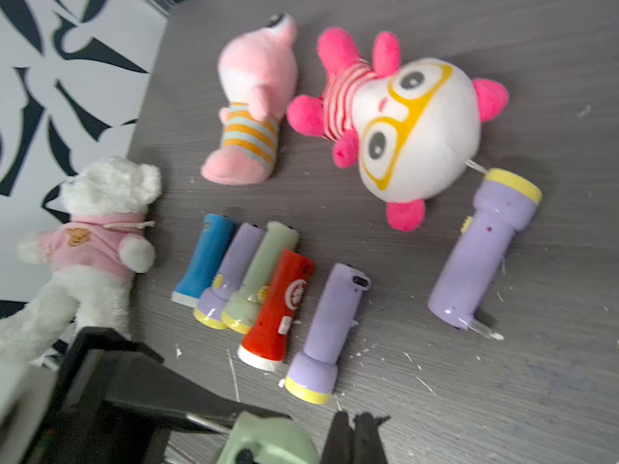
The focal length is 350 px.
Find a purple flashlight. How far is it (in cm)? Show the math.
Pixel: (506, 200)
Edge pixels: (462, 328), (506, 171)
Size in pixels = √((506 - 462)² + (328 - 171)²) = 163 px
True size ≈ 11.9 cm
Depth = focal length · true size / size in pixels = 350 · 11.9 / 163 = 25.6 cm
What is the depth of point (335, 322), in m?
0.326
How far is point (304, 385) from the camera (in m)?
0.317
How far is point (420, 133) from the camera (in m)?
0.271
